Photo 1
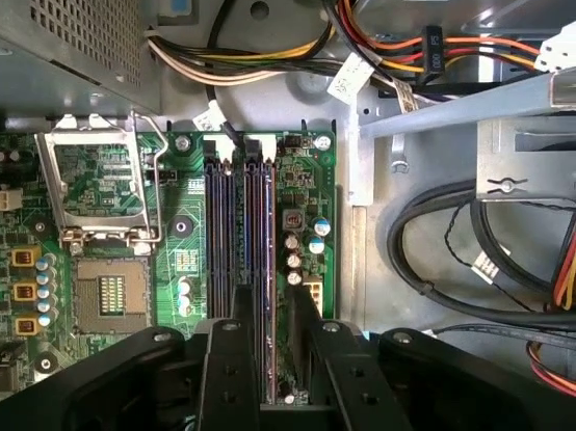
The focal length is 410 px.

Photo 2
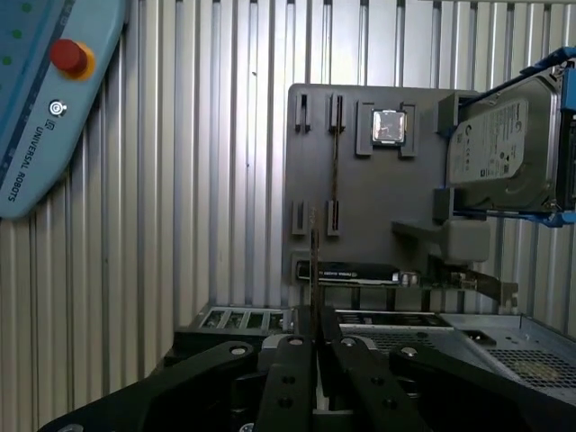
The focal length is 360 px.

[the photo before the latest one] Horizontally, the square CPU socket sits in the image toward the left.
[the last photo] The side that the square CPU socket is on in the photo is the right.
